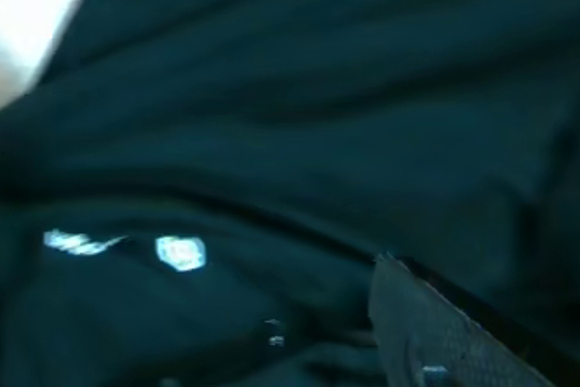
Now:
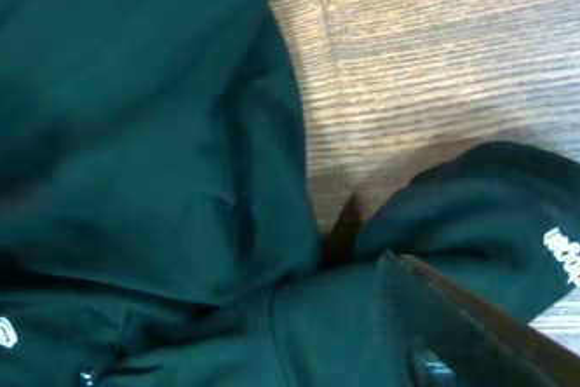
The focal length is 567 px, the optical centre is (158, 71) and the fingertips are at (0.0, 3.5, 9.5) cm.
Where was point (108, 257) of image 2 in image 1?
[351, 214]
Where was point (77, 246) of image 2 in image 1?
[320, 197]
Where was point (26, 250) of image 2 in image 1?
[259, 185]
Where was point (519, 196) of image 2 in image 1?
out of view
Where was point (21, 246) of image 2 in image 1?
[254, 180]
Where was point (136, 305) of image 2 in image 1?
[363, 276]
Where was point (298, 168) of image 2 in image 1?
out of view
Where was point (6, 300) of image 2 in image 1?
[211, 225]
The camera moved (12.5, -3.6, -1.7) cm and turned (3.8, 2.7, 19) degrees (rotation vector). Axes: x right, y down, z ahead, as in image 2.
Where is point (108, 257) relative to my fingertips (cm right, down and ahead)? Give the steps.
In image 1: (351, 214)
Lens distortion: small
Corrected for the turn = (351, 214) rotated by (-3.8, -2.7, -19) degrees = (367, 185)
Parallax in x = 367 - 108 = 259 px
Pixels from centre = 367 - 158 = 209 px
Depth = (focal length * move right - pixels from centre * move ahead) / parallax = (567 * 12.5 - 209 * (-1.7)) / 259 = (7087.5 - (-355.3)) / 259 = 7442.8 / 259 = 28.7 cm
Right of the camera = (x - centre x) * depth / focal length = (108 - 158) * 28.7 / 567 = -2.5 cm
Down from the camera = (y - centre y) * depth / focal length = (257 - 71) * 28.7 / 567 = 9.4 cm
From the fingertips = (right, down, depth) - fingertips = (-2.5, 9.4, 28.7) - (0.0, 3.5, 9.5) = (-2.5, 5.9, 19.2) cm
Between the fingers? no
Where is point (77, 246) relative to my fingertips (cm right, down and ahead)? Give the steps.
In image 1: (320, 197)
Lens distortion: small
Corrected for the turn = (320, 197) rotated by (-3.8, -2.7, -19) degrees = (332, 179)
Parallax in x = 332 - 77 = 255 px
Pixels from centre = 332 - 158 = 174 px
Depth = (focal length * move right - pixels from centre * move ahead) / parallax = (567 * 12.5 - 174 * (-1.7)) / 255 = (7087.5 - (-295.8)) / 255 = 7383.3 / 255 = 29.0 cm
Right of the camera = (x - centre x) * depth / focal length = (77 - 158) * 29.0 / 567 = -4.1 cm
Down from the camera = (y - centre y) * depth / focal length = (246 - 71) * 29.0 / 567 = 9.0 cm
From the fingertips = (right, down, depth) - fingertips = (-4.1, 9.0, 29.0) - (0.0, 3.5, 9.5) = (-4.1, 5.5, 19.5) cm
Between the fingers? no
